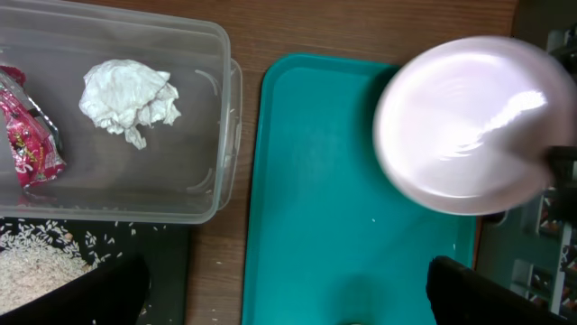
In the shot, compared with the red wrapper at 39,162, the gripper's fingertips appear lower.
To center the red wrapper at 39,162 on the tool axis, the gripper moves 27 centimeters to the left and 6 centimeters down.
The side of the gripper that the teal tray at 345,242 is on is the right.
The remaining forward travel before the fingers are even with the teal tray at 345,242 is 23 centimeters.
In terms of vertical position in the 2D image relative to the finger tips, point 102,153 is further up.
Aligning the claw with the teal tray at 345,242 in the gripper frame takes 7 centimeters to the right and 19 centimeters down.
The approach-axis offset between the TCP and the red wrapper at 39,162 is 21 centimeters.
